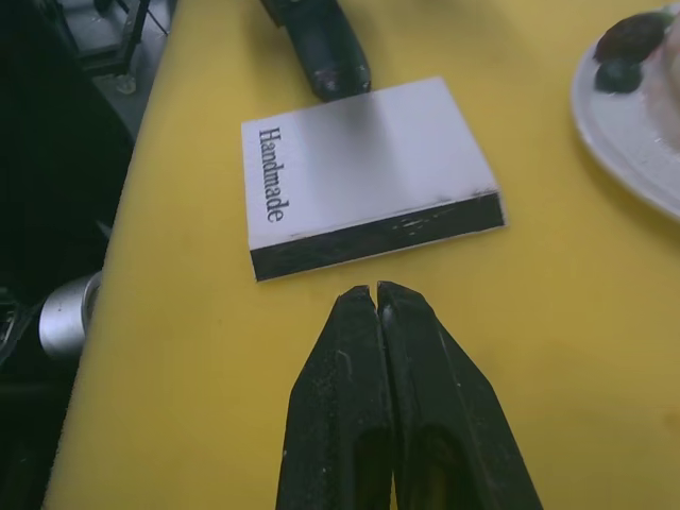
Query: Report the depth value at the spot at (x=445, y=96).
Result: I'd say 161 millimetres.
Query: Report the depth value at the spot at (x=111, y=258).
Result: I'd say 147 millimetres.
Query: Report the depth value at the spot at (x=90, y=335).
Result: I'd say 133 millimetres.
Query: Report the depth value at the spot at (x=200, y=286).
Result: I'd say 136 millimetres.
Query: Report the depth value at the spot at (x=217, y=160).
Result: I'd say 164 millimetres.
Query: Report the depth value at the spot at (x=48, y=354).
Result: I'd say 284 millimetres.
